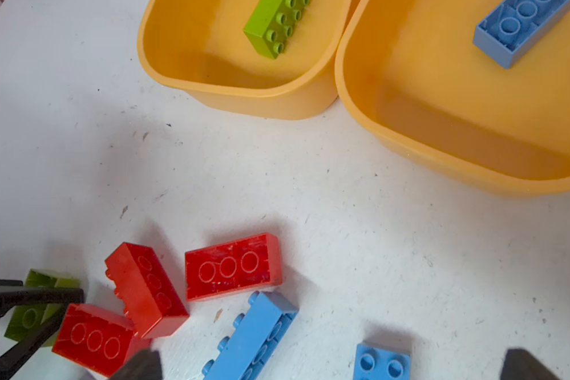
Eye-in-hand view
If the lime green brick at pixel (270,28) and the blue lego at pixel (517,23) were both pushed leftward across the camera's view, which of the lime green brick at pixel (270,28) or the blue lego at pixel (517,23) would be in the lead?
a) the lime green brick b) the blue lego
a) the lime green brick
Coming at the blue lego at pixel (517,23) from the side opposite the blue brick at pixel (380,378): is that the right or left in the camera image?
a) left b) right
b) right
If the blue brick at pixel (380,378) and the lime green brick at pixel (270,28) were accidentally swapped, on which side of the lime green brick at pixel (270,28) would the blue brick at pixel (380,378) then be, left or right?
a) left b) right
a) left
If the photo were rotated 90 degrees clockwise, which would be further left: the blue brick at pixel (380,378) or the lime green brick at pixel (270,28)?
a) the lime green brick b) the blue brick
b) the blue brick
